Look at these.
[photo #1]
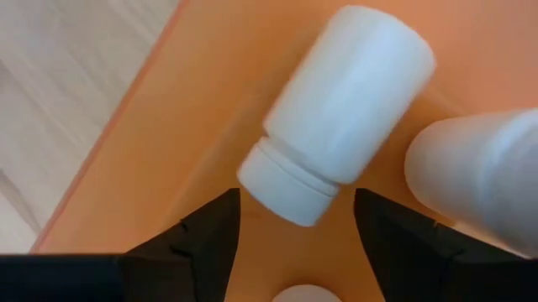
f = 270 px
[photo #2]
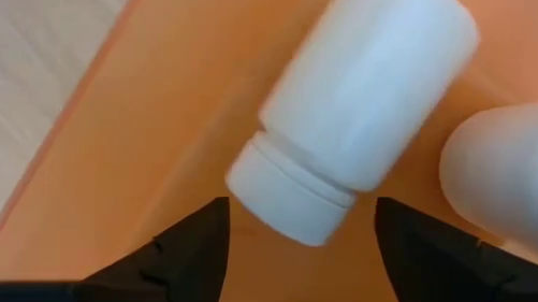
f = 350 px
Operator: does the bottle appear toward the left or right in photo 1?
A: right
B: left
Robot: A
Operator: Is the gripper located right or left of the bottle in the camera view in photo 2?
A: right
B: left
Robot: B
